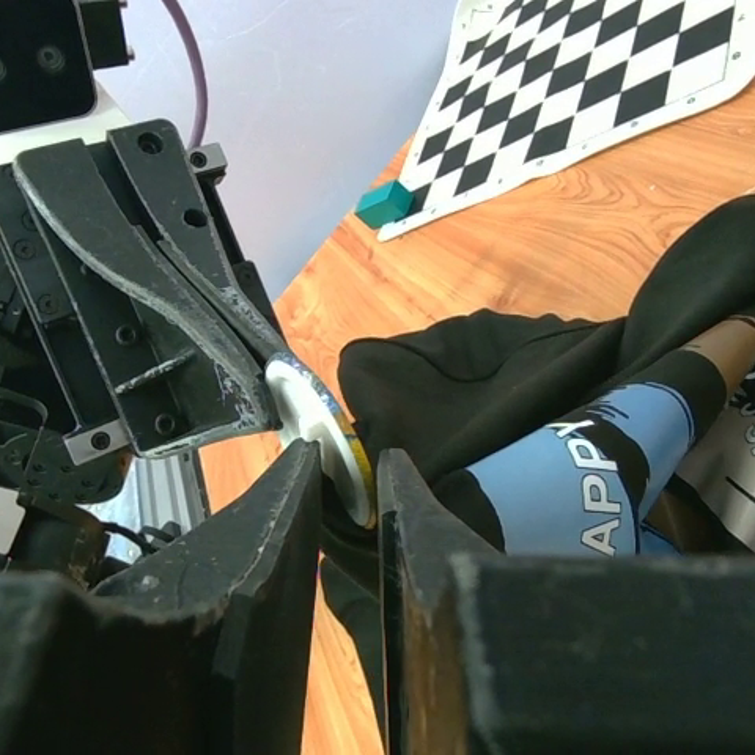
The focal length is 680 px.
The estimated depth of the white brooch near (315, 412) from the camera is 6 inches.
